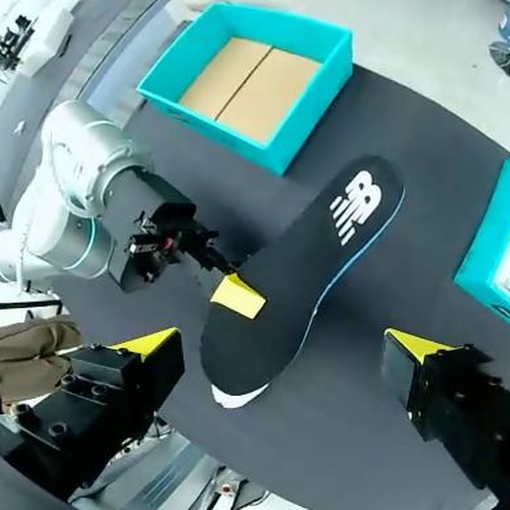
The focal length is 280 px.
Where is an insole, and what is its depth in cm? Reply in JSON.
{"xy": [246, 351], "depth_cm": 23.1}
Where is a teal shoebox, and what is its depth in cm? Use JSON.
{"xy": [253, 75], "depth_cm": 59.5}
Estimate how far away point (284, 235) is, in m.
0.229
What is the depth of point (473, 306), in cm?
44.8
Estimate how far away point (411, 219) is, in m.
0.493
